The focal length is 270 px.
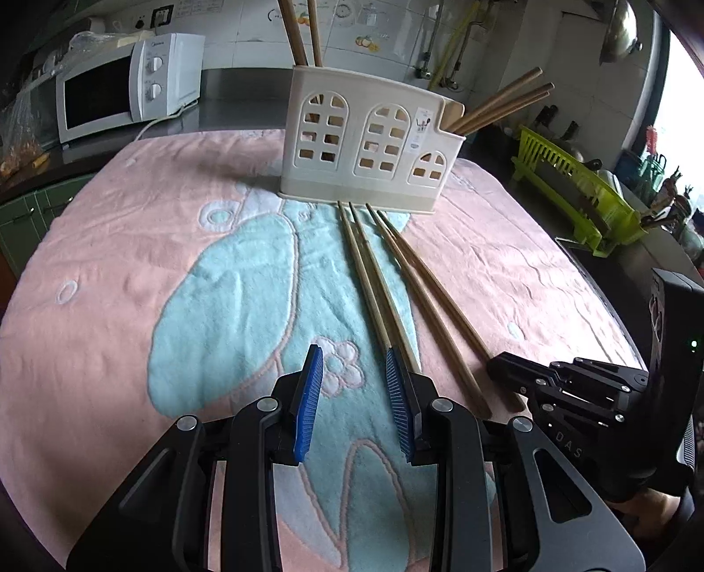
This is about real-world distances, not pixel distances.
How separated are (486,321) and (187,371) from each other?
23.1 cm

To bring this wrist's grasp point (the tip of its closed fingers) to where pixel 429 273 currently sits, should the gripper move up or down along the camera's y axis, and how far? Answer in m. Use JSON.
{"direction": "up", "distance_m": 0.045}

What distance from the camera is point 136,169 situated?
26.8 centimetres

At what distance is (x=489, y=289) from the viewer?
24.8cm

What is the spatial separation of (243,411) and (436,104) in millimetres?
282

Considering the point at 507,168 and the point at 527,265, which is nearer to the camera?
the point at 527,265

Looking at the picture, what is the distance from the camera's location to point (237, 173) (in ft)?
0.968

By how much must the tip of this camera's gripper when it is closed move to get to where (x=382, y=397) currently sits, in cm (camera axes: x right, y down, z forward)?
(1.7, 3.4, 2.3)

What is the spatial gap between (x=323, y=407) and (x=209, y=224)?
18.8 cm

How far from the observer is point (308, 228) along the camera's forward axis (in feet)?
0.811

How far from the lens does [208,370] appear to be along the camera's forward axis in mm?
137

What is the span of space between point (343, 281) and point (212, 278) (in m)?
0.101

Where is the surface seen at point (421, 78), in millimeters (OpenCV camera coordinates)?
(269, -830, 841)

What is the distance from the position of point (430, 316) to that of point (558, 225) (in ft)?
1.954

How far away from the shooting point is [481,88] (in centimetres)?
83.5

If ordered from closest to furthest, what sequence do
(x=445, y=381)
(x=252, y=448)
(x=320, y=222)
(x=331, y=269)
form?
(x=252, y=448) → (x=445, y=381) → (x=331, y=269) → (x=320, y=222)

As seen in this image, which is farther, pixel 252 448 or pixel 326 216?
pixel 326 216

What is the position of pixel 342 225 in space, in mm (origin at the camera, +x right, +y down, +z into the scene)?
(-12, -58, 262)

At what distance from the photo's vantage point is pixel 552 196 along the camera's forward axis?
582mm

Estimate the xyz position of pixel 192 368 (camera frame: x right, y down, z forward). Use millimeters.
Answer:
(-96, 50, 134)

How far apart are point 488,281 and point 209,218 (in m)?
0.282

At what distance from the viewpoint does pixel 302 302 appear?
0.617 ft

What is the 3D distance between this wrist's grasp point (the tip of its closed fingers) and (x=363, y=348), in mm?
46

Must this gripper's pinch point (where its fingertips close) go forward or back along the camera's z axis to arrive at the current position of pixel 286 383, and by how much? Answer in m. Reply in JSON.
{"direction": "back", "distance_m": 0.037}

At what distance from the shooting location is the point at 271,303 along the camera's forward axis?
182 mm

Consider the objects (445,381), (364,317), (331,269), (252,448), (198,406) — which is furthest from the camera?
(331,269)

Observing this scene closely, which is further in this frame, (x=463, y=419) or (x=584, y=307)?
(x=584, y=307)
